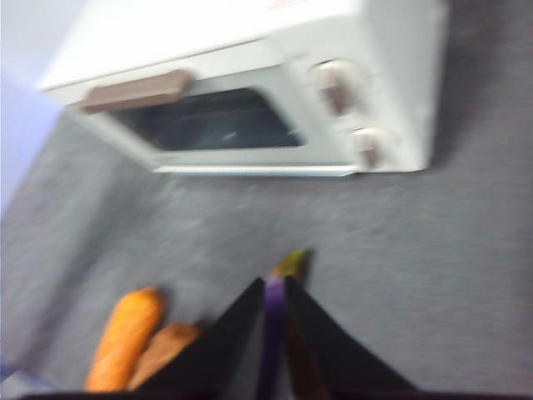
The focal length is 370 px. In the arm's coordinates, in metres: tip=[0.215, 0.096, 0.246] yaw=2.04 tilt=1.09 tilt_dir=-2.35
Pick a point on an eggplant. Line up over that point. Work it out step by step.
Eggplant: at (289, 265)
Spot straight below the gripper: (428, 392)
Offset right in the image ≈ -0.101 m
Offset up in the image ≈ 0.116 m
Image right, in the arm's axes = (cos(yaw), sin(yaw)) = (cos(2.04), sin(2.04)) = (-0.452, 0.892)
Image up, in the arm's axes = (-sin(yaw), cos(yaw)) = (-0.892, -0.452)
Move = offset right · image right + offset up · image up = -0.101 · (-0.452, 0.892) + 0.116 · (-0.892, -0.452) = (-0.058, -0.143) m
Goal = tip + move = (0.215, 0.096) + (-0.058, -0.143) = (0.157, -0.047) m
Distance to move = √((-0.058)² + (-0.143)²) = 0.154 m
Already lined up (within 0.02 m)? 0.154 ≥ 0.02, so no
